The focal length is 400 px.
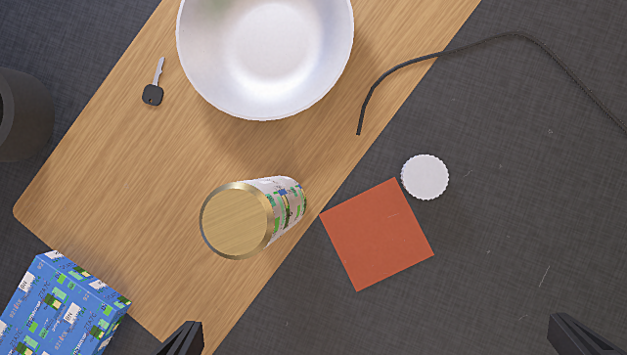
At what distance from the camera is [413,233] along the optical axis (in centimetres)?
38.4

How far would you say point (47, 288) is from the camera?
1.376 feet

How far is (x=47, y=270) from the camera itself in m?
0.419

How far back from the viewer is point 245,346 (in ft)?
1.370

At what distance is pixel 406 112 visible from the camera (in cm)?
38.3

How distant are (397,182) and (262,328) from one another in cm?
20.0

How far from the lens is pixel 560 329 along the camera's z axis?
0.325ft

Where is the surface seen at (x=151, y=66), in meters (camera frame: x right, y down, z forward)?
(-0.168, -0.116, 0.422)

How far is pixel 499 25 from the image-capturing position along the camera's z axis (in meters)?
0.365

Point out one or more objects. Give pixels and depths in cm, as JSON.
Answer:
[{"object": "cap", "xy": [425, 176], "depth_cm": 35.4}, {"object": "box", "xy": [49, 330], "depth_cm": 42.1}, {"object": "key", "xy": [155, 88], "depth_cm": 41.8}, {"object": "can", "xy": [250, 215], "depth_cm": 27.1}, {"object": "bowl", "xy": [264, 29], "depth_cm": 39.7}, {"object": "tile", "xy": [376, 234], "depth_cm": 39.0}]

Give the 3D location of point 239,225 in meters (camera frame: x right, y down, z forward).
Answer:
(-0.049, 0.032, 0.273)

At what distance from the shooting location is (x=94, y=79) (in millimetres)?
432

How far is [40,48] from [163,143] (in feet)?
0.568
